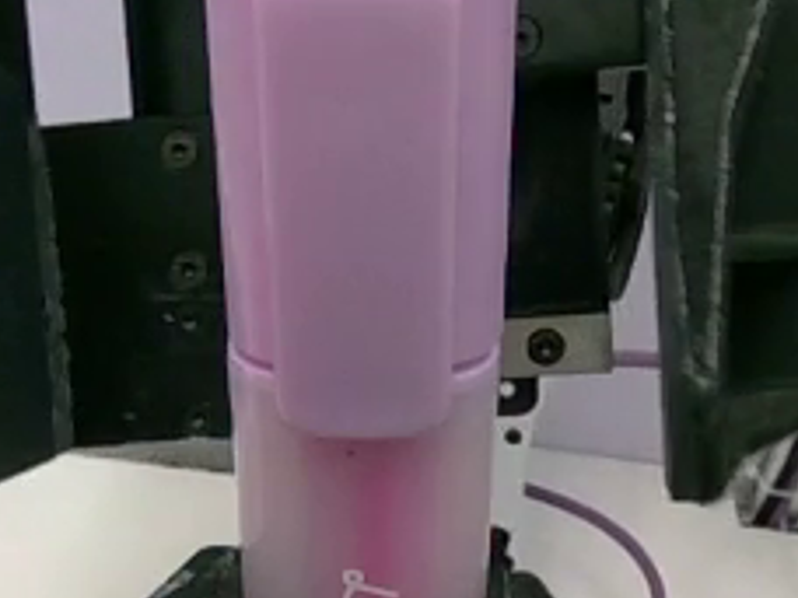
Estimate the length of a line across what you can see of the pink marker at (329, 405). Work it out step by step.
True span ≈ 2.3 cm
Edges: (232, 405), (495, 405)
Apparent span = 495 − 232 = 263 px
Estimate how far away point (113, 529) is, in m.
0.74
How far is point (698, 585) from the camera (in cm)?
78.3
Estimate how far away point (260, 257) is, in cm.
11.2
